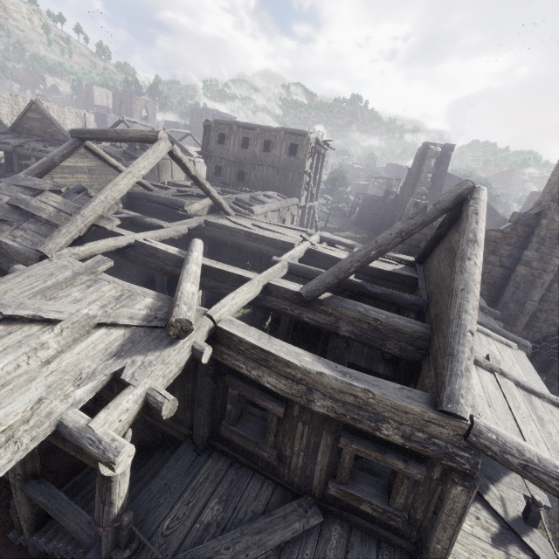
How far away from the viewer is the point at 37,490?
201 inches

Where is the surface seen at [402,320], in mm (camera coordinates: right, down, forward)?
(2909, 983, 6625)

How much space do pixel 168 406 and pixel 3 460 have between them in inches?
69.9

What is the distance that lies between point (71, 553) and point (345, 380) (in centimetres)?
554

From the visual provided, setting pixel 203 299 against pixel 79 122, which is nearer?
pixel 203 299

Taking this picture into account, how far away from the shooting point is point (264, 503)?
17.9 ft

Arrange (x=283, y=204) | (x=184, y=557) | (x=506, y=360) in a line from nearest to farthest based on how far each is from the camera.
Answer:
(x=184, y=557) < (x=506, y=360) < (x=283, y=204)

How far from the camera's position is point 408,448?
4367 mm

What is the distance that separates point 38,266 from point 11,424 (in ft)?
13.7

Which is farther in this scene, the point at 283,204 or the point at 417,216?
the point at 283,204

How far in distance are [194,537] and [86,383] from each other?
3347 mm

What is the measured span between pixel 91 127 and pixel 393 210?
142ft

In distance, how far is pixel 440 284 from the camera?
698cm

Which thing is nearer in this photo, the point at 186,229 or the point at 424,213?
the point at 424,213

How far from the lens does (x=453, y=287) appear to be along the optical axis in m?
5.22

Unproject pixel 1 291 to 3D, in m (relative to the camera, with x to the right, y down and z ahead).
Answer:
(-5.56, 0.24, 5.59)

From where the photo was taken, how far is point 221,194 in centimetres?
1717

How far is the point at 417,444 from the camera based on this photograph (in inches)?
168

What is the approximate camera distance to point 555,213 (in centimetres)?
1100

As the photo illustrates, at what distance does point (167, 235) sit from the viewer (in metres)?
10.2

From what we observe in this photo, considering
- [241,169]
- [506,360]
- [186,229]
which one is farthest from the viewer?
[241,169]

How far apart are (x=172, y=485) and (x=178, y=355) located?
292cm

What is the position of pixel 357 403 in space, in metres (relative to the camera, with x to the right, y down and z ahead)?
(1.28, 2.04, 4.58)
